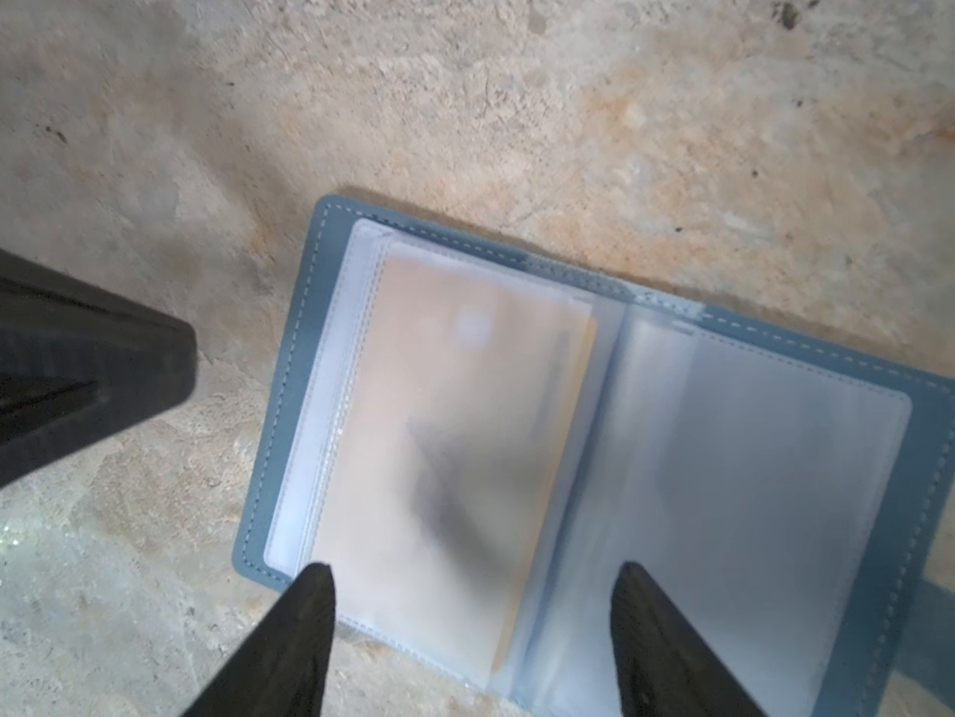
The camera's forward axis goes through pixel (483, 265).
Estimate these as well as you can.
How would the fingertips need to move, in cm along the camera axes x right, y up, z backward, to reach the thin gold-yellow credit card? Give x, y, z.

(-0.1, 2.2, -3.1)

